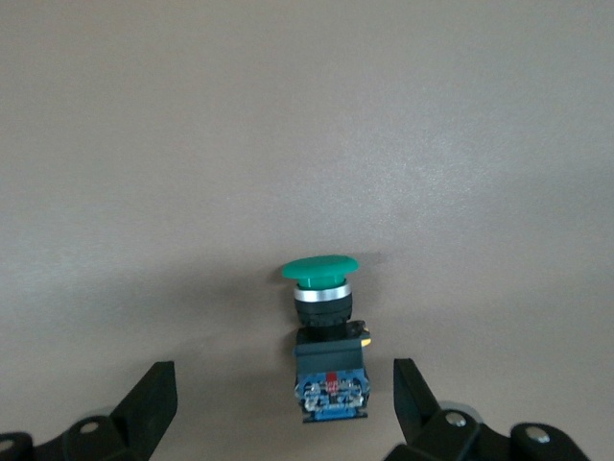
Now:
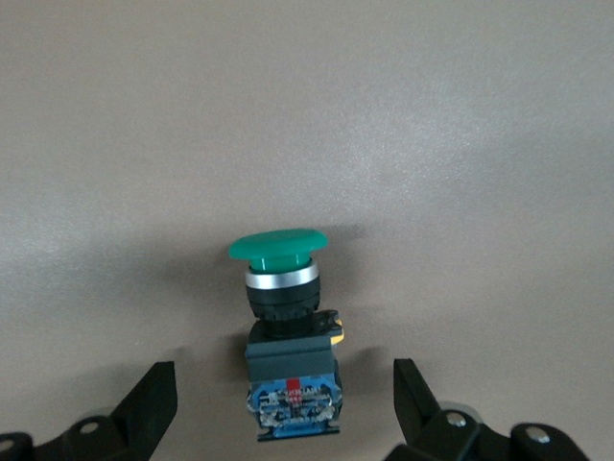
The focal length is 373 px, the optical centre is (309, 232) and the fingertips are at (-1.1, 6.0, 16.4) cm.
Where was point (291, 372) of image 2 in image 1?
[330, 367]
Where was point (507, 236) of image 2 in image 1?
[502, 263]
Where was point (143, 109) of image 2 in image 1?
[211, 159]
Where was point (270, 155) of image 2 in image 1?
[311, 196]
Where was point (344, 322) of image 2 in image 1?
[371, 329]
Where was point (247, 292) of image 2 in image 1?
[296, 304]
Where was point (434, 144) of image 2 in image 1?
[441, 189]
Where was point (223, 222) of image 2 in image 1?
[273, 249]
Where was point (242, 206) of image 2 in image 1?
[289, 237]
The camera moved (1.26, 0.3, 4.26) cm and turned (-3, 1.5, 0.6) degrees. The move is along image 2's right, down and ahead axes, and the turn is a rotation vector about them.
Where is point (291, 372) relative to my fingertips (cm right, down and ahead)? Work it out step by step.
Match in image 1: (330, 367)
Lens distortion: small
Corrected for the turn = (330, 367) rotated by (3, -1.5, -0.6) degrees = (321, 345)
Disparity in x = 321 − 291 = 30 px
Pixels from centre = 321 − 309 = 12 px
Depth = (focal length × move right − pixels from centre × move ahead) ÷ disparity = (373 × 1.26 − 12 × 4.26) ÷ 30 = (469.98 − 51.12) ÷ 30 = 418.86 ÷ 30 = 14.0 cm
Right of the camera = (x − centre x) × depth ÷ focal length = (291 − 309) × 14.0 ÷ 373 = -0.7 cm
Down from the camera = (y − centre y) × depth ÷ focal length = (372 − 232) × 14.0 ÷ 373 = 5.3 cm
From the fingertips = (right, down, depth) − fingertips = (-0.7, 5.3, 14.0) − (-1.1, 6.0, 16.4) = (0.4, -0.7, -2.4) cm
Would the fingertips close on that exact spot? yes
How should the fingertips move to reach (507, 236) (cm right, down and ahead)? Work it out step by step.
Match in image 1: (502, 263)
Lens distortion: small
Corrected for the turn = (502, 263) rotated by (3, -1.5, -0.6) degrees = (489, 241)
Disparity in x = 489 − 507 = -18 px
Pixels from centre = 489 − 309 = 180 px
Depth = (focal length × move right − pixels from centre × move ahead) ÷ disparity = (373 × 1.26 − 180 × 4.26) ÷ (-18) = (469.98 − 766.8) ÷ (-18) = -296.82 ÷ (-18) = 16.5 cm
Right of the camera = (x − centre x) × depth ÷ focal length = (507 − 309) × 16.5 ÷ 373 = 8.8 cm
Down from the camera = (y − centre y) × depth ÷ focal length = (236 − 232) × 16.5 ÷ 373 = 0.2 cm
From the fingertips = (right, down, depth) − fingertips = (8.8, 0.2, 16.5) − (-1.1, 6.0, 16.4) = (9.9, -5.8, 0.1) cm
Would the fingertips close on that exact spot? no
